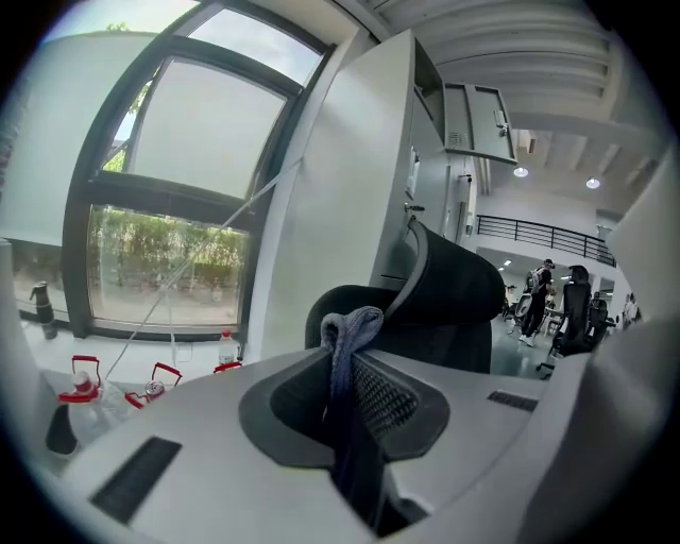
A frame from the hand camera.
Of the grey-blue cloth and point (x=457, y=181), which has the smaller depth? The grey-blue cloth
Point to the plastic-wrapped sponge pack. Plastic-wrapped sponge pack not visible
